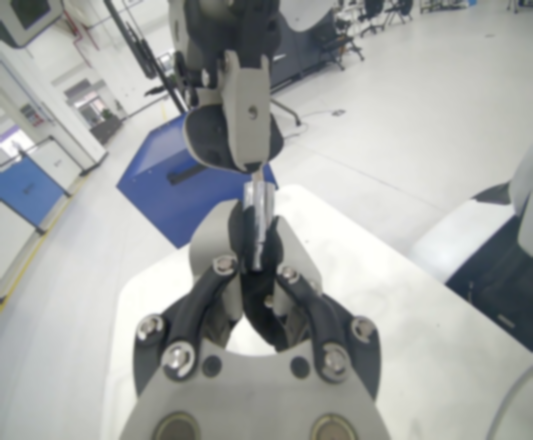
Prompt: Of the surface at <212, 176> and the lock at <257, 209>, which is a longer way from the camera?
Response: surface at <212, 176>

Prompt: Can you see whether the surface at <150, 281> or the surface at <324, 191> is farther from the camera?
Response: surface at <324, 191>

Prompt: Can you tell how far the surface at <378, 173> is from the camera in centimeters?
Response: 148.4

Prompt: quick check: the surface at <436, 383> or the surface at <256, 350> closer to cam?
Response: surface at <436, 383>

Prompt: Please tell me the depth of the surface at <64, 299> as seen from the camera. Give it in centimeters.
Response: 164.4

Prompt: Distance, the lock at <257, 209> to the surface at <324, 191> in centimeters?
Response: 151.6

